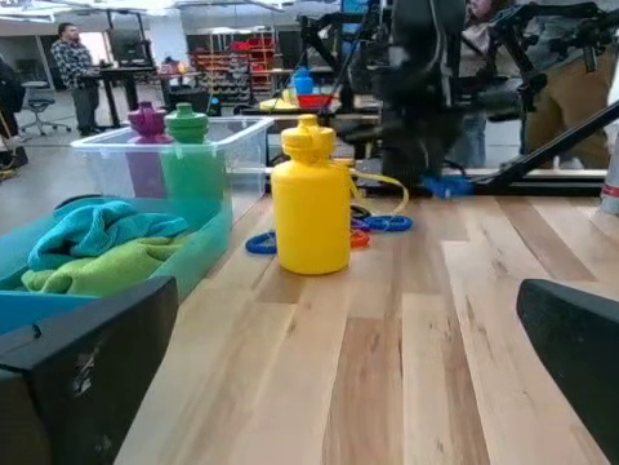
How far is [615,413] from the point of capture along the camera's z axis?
2.83 inches

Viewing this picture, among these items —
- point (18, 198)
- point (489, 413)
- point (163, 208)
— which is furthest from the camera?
point (18, 198)

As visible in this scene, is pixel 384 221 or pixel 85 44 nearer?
pixel 384 221

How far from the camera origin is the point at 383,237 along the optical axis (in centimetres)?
59.6

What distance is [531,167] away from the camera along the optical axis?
750 millimetres

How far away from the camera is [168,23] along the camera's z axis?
11.377 ft

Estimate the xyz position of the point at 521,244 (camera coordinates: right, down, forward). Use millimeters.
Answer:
(285, 16, 563)

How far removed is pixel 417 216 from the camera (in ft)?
2.19

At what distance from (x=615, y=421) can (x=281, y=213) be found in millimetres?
418

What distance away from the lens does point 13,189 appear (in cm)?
311.6

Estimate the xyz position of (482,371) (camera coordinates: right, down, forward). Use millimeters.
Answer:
(143, 114, 345)

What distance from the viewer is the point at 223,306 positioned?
44.7 centimetres

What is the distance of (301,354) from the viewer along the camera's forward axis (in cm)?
37.2

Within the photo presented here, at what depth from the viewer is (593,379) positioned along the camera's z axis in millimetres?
76

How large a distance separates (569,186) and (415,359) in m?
0.56

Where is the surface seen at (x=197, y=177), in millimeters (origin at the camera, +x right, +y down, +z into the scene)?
(-155, -76, 578)

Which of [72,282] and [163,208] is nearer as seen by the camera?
[72,282]

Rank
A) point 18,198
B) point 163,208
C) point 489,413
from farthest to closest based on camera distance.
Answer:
point 18,198 > point 163,208 > point 489,413

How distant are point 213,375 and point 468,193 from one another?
57.4 centimetres

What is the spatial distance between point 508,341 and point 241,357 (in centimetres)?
24.1

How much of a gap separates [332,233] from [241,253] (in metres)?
0.15

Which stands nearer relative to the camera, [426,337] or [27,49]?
[426,337]

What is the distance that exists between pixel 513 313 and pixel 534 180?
1.448ft
